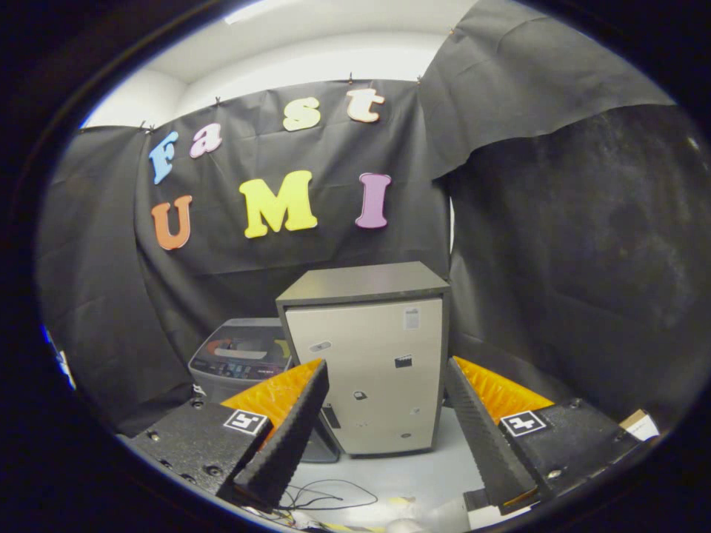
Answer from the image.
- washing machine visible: yes
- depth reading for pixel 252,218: 101 centimeters
